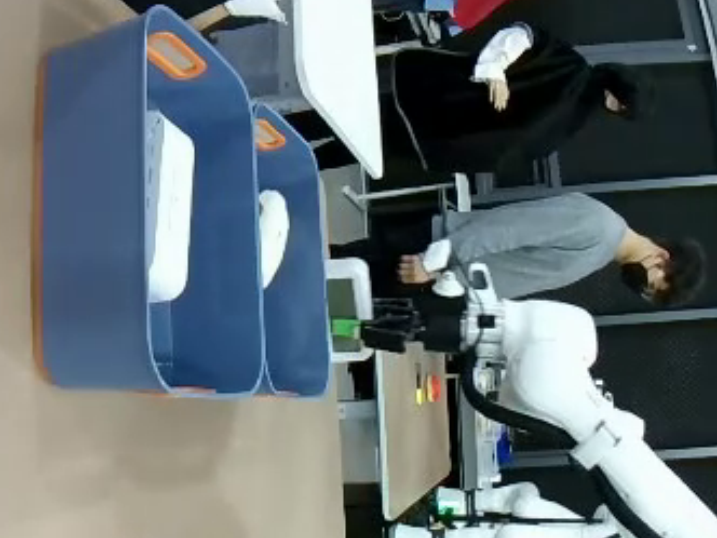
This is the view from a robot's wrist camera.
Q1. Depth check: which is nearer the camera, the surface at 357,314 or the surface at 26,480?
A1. the surface at 26,480

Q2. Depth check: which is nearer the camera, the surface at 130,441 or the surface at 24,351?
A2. the surface at 24,351

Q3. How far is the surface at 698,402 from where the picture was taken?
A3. 3970 mm

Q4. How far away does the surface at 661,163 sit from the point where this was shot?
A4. 4191 mm

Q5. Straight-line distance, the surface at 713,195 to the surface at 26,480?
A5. 4264 mm

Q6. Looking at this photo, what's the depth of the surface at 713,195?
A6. 4075 mm

